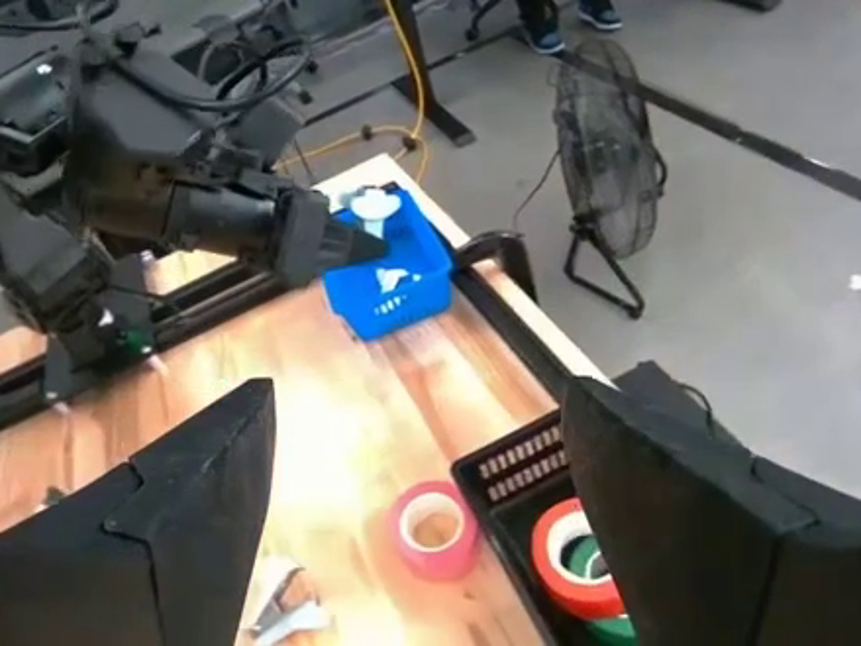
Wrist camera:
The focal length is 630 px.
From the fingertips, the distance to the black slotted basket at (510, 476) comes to 0.355m.
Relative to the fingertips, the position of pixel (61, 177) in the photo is higher.
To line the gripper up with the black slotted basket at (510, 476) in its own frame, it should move 0.089m to the right and 0.216m down.
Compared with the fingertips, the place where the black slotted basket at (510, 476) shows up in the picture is lower.
